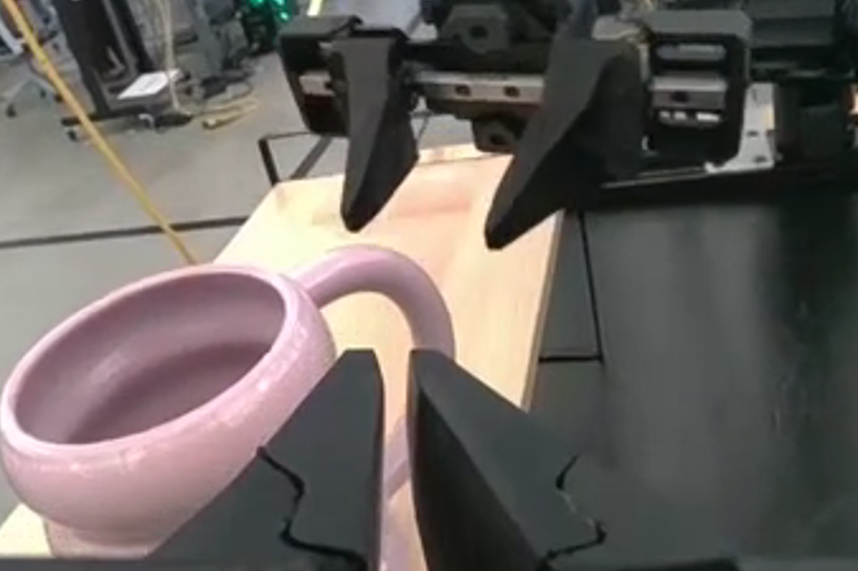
Q: Which direction of camera yaw, right or left, would bring the lilac mug closer to the middle of the image? Format: JSON
A: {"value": "left"}
Q: Turned a quarter turn counterclockwise, would the lilac mug sit above the handle in the picture? Format: JSON
A: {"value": "no"}
